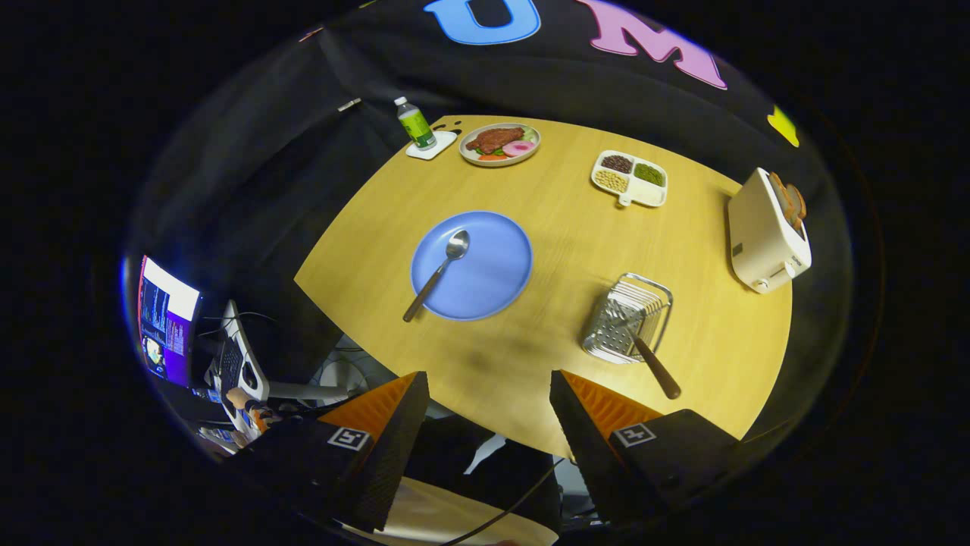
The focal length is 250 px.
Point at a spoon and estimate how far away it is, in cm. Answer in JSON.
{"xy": [439, 273], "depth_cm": 38.4}
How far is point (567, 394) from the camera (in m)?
0.114
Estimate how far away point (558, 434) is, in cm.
26.8
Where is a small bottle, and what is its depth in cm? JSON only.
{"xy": [414, 123], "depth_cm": 48.4}
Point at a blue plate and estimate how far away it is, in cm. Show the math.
Location: (492, 277)
Endpoints: (411, 266), (532, 266)
Apparent span = 532 - 411 = 121 px
True span ≈ 19.9 cm
Distance = focal length × true span / apparent span = 250 × 19.9 / 121 = 41.1 cm
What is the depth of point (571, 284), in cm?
35.0
